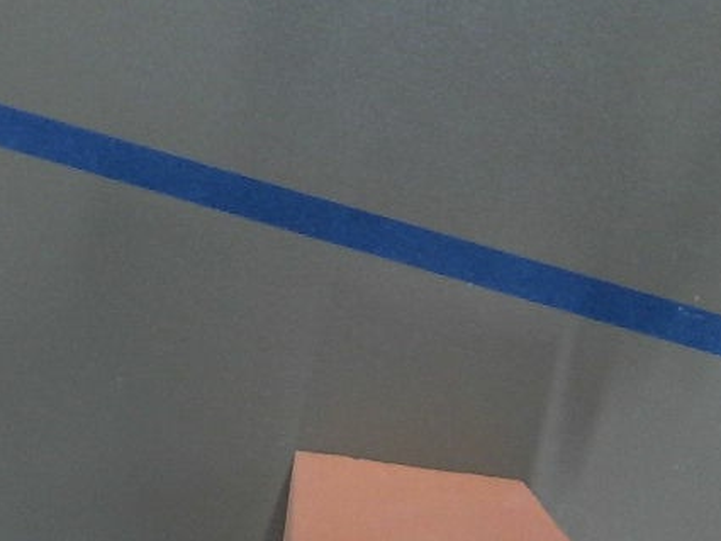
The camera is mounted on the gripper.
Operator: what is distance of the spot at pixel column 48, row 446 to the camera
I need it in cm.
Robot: Maybe 19.7 centimeters.
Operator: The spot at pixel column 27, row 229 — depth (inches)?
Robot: Depth: 7.6 inches.
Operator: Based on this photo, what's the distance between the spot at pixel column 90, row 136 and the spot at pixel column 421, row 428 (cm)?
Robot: I'd say 11.1 centimeters.
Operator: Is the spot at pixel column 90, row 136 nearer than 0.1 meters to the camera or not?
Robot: No
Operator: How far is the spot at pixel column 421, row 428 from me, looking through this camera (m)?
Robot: Depth: 0.202 meters.
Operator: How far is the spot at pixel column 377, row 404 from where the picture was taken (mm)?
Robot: Maybe 201 millimeters.
